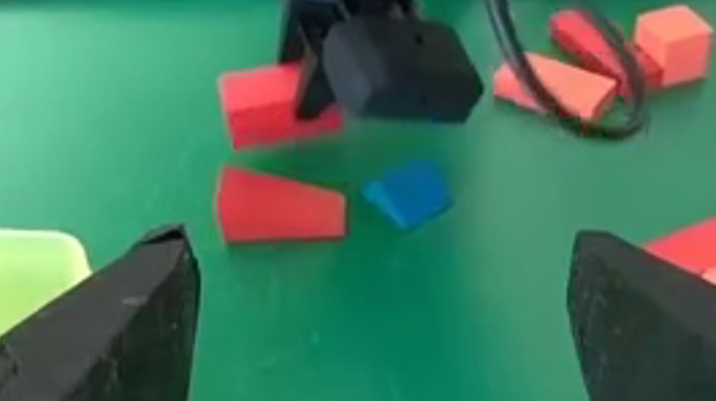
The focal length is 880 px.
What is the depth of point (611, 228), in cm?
41.3
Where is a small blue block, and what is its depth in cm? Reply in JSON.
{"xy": [410, 196], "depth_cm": 43.8}
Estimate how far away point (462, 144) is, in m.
0.472
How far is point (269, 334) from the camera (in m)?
0.388
